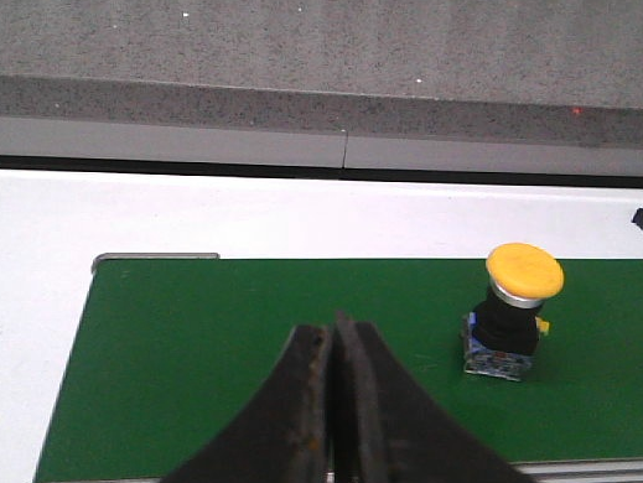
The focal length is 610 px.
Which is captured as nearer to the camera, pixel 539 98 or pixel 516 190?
pixel 539 98

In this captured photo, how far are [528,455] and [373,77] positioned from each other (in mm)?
362

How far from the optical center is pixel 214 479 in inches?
2.59

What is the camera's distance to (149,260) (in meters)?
0.395

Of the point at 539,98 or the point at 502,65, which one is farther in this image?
the point at 502,65

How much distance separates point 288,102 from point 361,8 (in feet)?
0.677

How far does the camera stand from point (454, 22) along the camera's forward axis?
0.671 m

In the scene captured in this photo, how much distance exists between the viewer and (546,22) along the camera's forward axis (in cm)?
68.5

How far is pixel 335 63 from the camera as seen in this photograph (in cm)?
57.3

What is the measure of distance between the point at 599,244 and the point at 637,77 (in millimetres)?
185

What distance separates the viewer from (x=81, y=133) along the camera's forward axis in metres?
0.554

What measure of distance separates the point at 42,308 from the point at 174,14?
343 mm

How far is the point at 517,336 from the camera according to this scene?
0.320 metres

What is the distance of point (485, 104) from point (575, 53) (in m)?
0.165

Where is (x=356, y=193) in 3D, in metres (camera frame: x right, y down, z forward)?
(0.033, -0.046, 0.583)

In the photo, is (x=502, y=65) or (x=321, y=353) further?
(x=502, y=65)

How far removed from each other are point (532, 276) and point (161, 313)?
0.211 metres

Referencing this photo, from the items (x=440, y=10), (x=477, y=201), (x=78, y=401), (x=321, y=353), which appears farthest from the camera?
(x=440, y=10)

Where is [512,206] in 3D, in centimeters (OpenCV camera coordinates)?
(18.4, -3.4, 58.5)

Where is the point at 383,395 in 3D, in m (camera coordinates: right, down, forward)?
(0.009, 0.023, 0.090)

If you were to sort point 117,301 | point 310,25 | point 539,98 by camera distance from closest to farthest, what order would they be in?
point 117,301 → point 539,98 → point 310,25

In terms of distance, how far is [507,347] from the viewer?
0.325 metres

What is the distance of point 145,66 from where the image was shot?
537 mm
